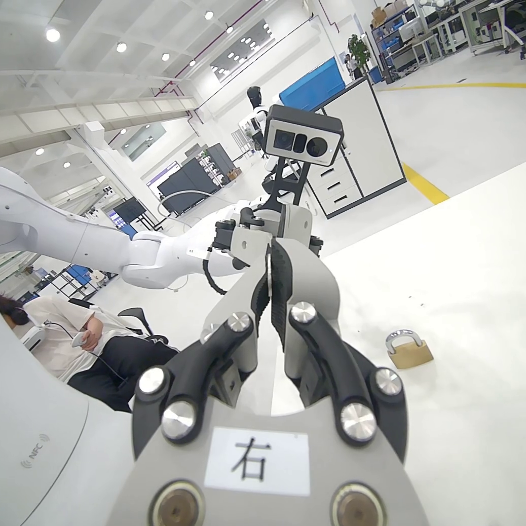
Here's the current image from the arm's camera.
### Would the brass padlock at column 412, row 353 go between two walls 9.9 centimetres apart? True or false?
true

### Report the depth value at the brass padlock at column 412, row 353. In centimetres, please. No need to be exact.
roughly 28 centimetres

